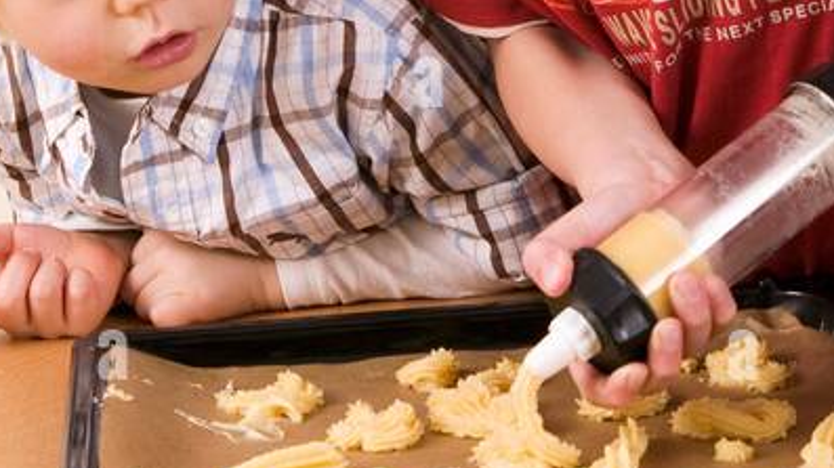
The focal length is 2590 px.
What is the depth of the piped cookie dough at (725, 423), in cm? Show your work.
Endpoints: (669, 422), (795, 422)
True size ≈ 6.4 cm
Size in pixels = 795 − 669 = 126 px
Distance from the camera = focal length × true size ÷ size in pixels = 2590 × 6.4 ÷ 126 = 131.6 cm
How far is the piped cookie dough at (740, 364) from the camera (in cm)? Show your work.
Endpoints: (701, 371), (791, 371)
True size ≈ 4.8 cm
Size in pixels = 791 − 701 = 90 px
Distance from the camera = focal length × true size ÷ size in pixels = 2590 × 4.8 ÷ 90 = 138.1 cm
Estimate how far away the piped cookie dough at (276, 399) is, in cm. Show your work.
Endpoints: (215, 417), (324, 394)
True size ≈ 5.9 cm
Size in pixels = √((324 − 215)² + (417 − 394)²) = 111 px
Distance from the camera = focal length × true size ÷ size in pixels = 2590 × 5.9 ÷ 111 = 137.7 cm
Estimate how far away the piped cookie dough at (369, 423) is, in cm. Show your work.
Endpoints: (325, 435), (426, 427)
True size ≈ 5.1 cm
Size in pixels = √((426 − 325)² + (435 − 427)²) = 101 px
Distance from the camera = focal length × true size ÷ size in pixels = 2590 × 5.1 ÷ 101 = 130.8 cm
